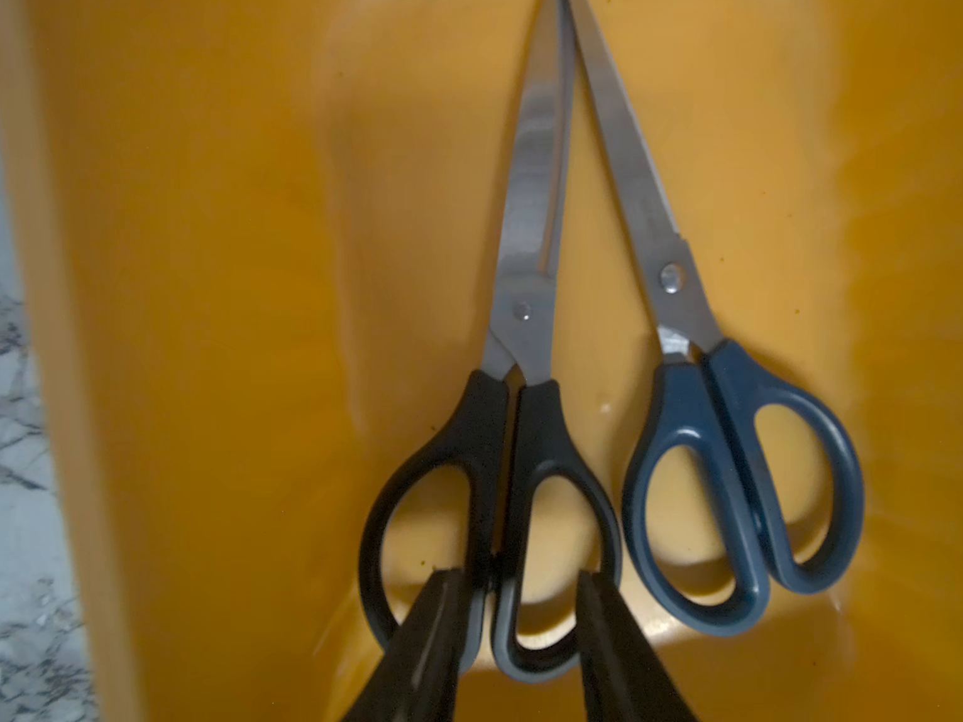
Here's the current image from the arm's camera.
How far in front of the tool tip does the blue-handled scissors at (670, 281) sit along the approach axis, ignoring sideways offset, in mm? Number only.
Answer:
50
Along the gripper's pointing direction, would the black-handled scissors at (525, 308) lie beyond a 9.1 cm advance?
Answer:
No
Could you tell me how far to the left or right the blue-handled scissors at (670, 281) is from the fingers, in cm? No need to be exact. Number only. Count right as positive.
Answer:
4
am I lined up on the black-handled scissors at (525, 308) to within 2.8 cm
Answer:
No
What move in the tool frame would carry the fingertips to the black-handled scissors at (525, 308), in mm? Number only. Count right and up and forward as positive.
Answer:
2, 47, 43
